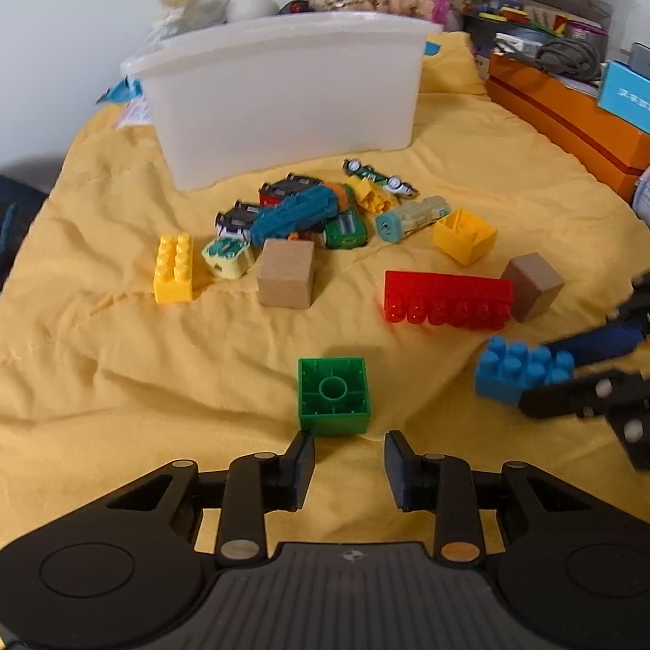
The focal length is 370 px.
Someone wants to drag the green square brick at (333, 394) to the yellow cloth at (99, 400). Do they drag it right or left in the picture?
left

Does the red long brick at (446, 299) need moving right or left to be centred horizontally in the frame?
left

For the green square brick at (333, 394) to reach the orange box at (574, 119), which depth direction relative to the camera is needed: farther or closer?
farther

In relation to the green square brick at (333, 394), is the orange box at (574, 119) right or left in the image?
right

